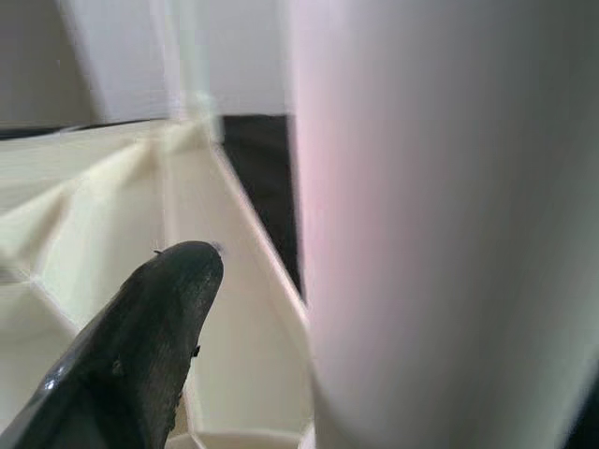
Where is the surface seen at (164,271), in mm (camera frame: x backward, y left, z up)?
(-72, 25, -10)

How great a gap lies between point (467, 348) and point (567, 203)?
23 millimetres

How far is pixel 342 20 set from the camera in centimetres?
4.1

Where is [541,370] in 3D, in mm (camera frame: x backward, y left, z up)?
(-58, -37, -23)

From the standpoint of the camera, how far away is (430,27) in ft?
0.121

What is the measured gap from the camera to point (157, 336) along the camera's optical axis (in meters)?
0.066

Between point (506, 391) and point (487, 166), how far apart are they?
1.47 inches

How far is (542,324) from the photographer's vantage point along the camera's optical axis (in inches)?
2.03

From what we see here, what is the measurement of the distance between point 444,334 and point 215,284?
55 millimetres

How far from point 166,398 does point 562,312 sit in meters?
0.064

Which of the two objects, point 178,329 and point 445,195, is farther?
point 178,329

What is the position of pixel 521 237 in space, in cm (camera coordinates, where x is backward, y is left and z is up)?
(-4.4, -2.6, -0.2)

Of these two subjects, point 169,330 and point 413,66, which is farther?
point 169,330

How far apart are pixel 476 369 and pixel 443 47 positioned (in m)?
0.043

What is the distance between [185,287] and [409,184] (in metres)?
0.049

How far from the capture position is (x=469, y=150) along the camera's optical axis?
4.0 centimetres

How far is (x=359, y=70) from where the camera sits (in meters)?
0.041

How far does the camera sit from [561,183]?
0.135 ft

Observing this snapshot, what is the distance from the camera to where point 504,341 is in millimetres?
52

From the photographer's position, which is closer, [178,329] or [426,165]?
[426,165]

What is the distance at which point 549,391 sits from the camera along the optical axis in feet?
0.203
